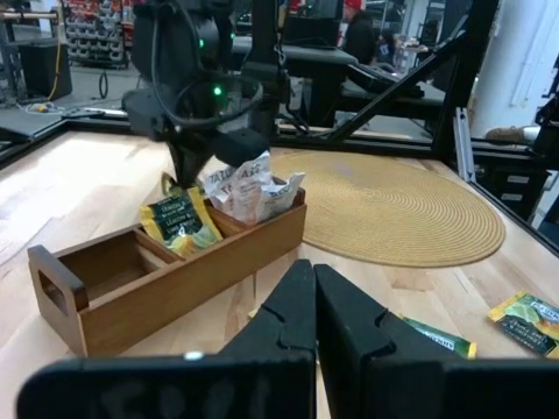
**Question:** my fingertips and the green-yellow sachet: how far apart? I need it in cm.
**Answer:** 25.8 cm

